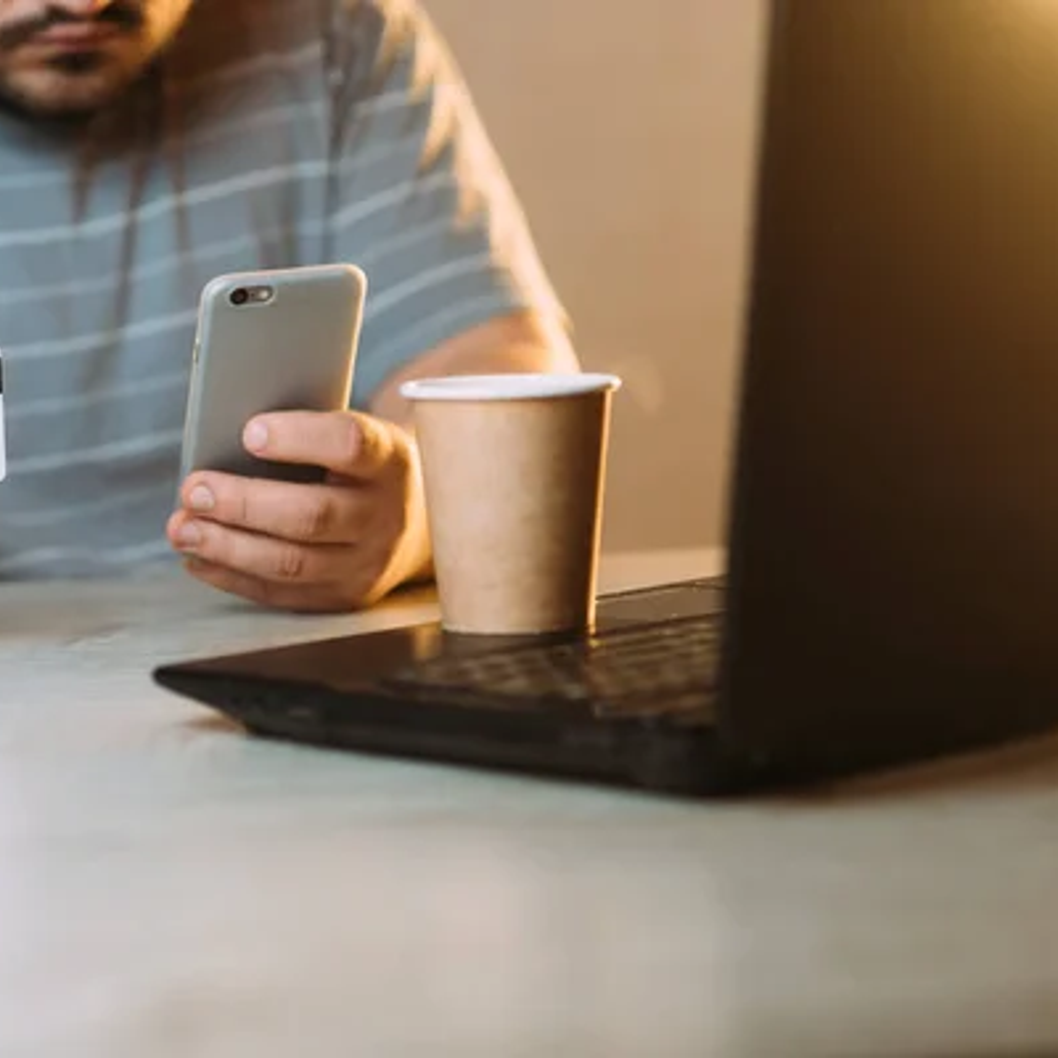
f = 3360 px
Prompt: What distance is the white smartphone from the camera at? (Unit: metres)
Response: approx. 1.31 metres

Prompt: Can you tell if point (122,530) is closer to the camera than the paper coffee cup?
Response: no

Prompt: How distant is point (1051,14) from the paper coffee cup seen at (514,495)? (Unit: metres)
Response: approx. 0.28 metres

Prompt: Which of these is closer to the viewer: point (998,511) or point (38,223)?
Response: point (998,511)

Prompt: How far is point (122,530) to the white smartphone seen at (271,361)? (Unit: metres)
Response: approx. 0.44 metres

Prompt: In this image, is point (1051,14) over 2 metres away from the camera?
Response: no

